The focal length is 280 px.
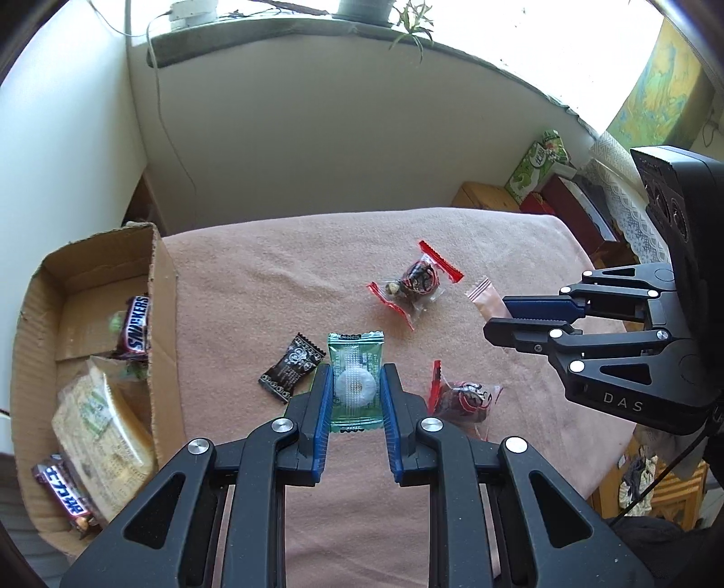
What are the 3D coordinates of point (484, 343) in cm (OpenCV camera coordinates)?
(12.6, 4.2, 25.2)

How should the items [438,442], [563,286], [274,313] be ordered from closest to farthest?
[438,442] → [274,313] → [563,286]

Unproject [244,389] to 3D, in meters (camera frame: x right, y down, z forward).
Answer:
(-0.085, 0.067, 0.190)

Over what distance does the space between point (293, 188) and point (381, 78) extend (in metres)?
0.366

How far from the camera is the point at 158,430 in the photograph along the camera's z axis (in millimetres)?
113

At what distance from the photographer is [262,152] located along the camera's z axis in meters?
0.563

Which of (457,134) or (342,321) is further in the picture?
(457,134)

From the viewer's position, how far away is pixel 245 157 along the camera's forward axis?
0.558m

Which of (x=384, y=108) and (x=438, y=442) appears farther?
(x=384, y=108)

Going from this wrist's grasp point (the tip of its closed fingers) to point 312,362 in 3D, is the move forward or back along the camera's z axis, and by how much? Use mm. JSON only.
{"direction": "forward", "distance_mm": 77}

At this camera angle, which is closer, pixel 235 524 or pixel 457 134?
pixel 235 524

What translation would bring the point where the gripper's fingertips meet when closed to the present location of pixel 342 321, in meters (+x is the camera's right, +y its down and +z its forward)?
(-0.012, -0.017, 0.104)

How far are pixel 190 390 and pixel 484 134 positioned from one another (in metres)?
0.911

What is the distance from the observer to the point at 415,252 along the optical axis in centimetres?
28.9

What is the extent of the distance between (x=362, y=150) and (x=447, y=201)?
40.5 centimetres

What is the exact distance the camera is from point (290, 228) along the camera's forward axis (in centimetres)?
27.4

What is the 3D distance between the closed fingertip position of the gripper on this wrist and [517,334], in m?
0.090

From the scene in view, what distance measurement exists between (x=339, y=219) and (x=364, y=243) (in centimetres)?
4.1

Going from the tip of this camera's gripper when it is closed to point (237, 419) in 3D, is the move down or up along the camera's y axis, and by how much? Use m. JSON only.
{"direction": "down", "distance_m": 0.053}

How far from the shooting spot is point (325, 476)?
0.557 feet

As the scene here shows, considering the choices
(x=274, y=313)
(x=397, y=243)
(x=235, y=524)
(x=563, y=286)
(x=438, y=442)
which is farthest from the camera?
(x=563, y=286)

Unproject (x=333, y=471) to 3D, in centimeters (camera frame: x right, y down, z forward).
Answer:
(-1.7, 12.3, 17.3)

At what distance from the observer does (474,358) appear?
0.241m

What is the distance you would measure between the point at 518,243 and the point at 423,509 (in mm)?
342

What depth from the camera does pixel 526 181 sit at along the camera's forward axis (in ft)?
2.636

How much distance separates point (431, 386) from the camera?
0.680 ft

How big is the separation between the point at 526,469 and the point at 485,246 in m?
0.309
